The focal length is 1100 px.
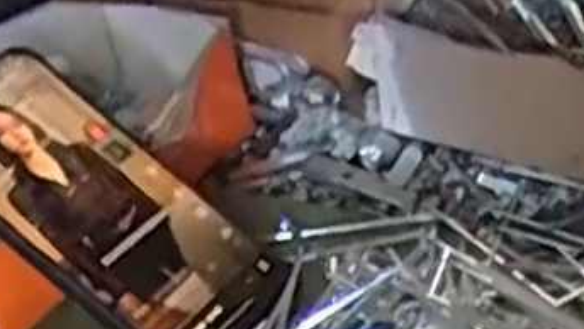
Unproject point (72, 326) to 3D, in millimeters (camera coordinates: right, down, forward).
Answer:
(-93, 69, 475)

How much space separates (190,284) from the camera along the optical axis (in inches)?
17.74

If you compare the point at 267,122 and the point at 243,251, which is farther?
the point at 267,122

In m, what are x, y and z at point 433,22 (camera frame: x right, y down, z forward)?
(0.070, -0.070, 0.547)

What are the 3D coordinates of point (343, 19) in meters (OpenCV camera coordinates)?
(0.027, -0.076, 0.583)

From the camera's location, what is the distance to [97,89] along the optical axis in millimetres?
636

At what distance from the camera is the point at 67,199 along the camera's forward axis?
45.8 centimetres

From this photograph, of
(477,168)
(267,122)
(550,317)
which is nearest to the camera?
(550,317)

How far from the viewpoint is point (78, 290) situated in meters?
0.437

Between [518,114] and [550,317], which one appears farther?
[518,114]

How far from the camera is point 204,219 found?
1.550ft

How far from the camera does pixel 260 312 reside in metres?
0.454

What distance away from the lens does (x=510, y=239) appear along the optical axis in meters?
0.481

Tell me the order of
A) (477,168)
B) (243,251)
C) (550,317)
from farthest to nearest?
(477,168) > (243,251) > (550,317)

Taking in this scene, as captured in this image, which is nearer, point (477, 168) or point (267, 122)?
point (477, 168)

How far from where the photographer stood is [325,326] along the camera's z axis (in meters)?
0.430

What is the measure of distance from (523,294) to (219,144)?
19.6 centimetres

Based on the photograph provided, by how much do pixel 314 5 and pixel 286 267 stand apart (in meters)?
0.174

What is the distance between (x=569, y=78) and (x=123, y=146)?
194mm

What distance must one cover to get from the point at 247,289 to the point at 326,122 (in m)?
0.123

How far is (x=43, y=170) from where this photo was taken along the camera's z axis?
0.463 metres

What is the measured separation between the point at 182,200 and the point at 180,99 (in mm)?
57

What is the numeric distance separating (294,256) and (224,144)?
9.3 centimetres
